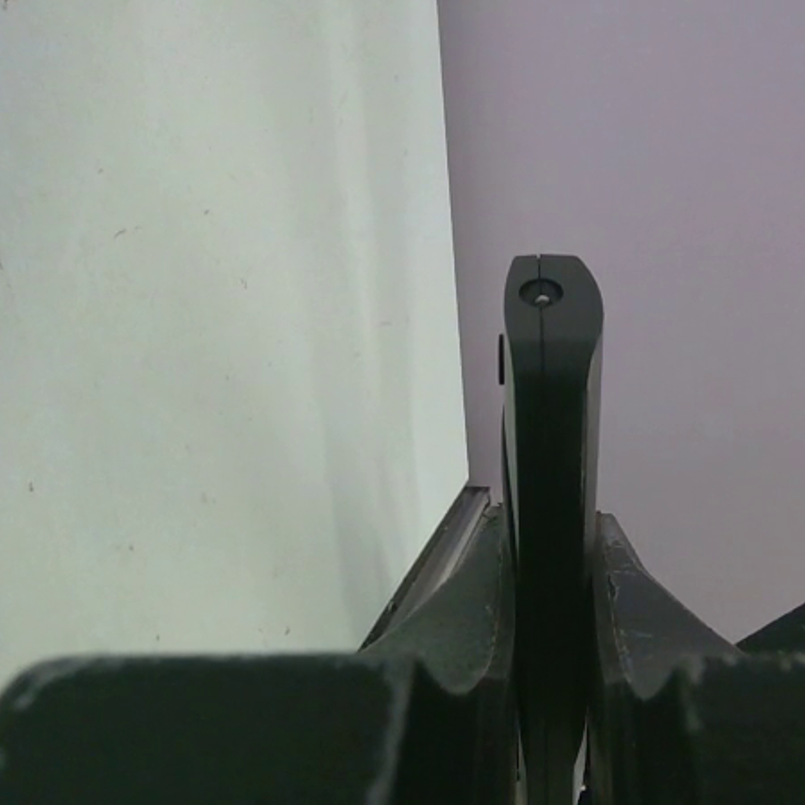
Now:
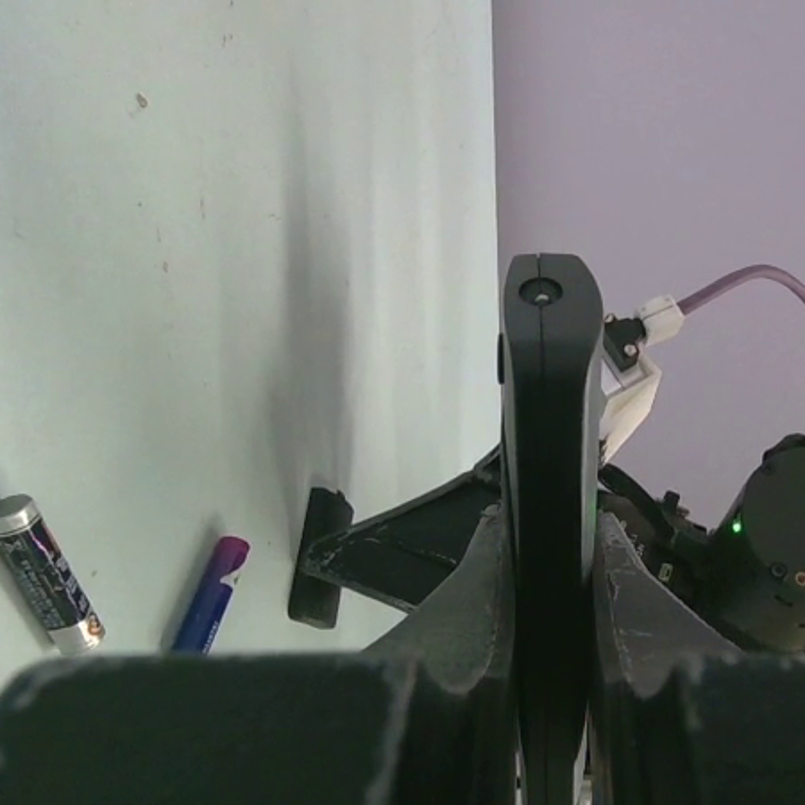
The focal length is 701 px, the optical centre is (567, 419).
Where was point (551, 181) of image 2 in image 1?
[510, 105]
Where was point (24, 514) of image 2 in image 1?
out of view
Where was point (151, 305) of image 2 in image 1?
out of view
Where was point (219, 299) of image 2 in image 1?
[42, 369]
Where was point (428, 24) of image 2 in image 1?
out of view
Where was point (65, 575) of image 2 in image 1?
out of view
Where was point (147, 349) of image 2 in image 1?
out of view
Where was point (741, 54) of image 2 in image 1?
out of view
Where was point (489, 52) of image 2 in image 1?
out of view
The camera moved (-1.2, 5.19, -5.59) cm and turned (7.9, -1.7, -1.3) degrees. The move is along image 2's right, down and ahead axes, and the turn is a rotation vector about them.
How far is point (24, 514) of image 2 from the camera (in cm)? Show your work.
In image 1: out of view, so can't triangulate
Depth ≈ 15.6 cm
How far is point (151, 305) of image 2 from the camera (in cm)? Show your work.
In image 1: out of view, so can't triangulate
Depth ≈ 21.2 cm
